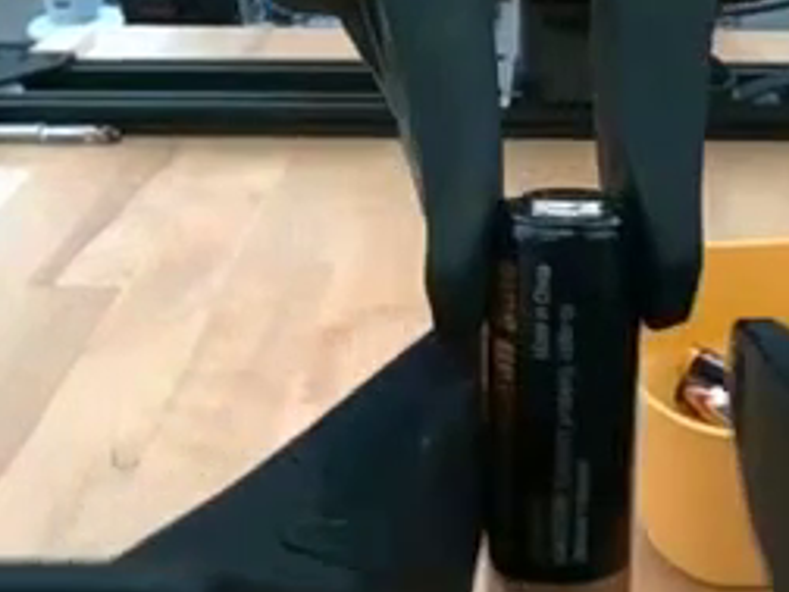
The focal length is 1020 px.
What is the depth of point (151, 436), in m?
0.381
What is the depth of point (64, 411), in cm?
39.4
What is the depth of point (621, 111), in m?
0.094
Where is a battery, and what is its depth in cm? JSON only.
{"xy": [562, 305], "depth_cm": 9.0}
